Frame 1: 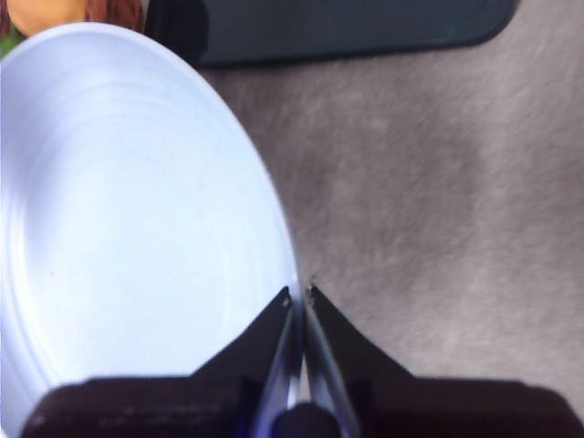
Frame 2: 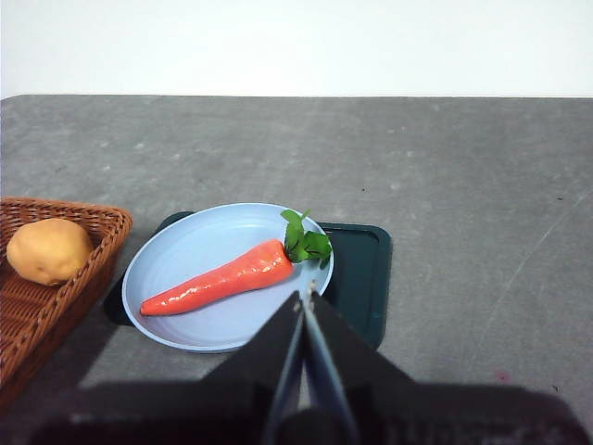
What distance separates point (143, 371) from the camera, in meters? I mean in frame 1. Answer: 0.172 meters
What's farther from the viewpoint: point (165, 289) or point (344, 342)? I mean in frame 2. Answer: point (165, 289)
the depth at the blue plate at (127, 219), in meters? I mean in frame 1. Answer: 0.171 meters
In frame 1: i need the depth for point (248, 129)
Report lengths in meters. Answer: 0.289 meters
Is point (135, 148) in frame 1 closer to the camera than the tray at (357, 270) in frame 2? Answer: yes
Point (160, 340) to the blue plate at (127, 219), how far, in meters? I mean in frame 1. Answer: 0.052 meters
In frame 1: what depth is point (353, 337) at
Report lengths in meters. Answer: 0.096 meters
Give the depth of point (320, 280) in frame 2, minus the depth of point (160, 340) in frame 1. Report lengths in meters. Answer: 0.223 meters
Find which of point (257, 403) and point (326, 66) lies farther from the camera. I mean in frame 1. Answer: point (326, 66)
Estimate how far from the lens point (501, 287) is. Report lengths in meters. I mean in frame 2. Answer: 0.392 meters
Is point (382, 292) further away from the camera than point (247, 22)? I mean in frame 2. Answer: no
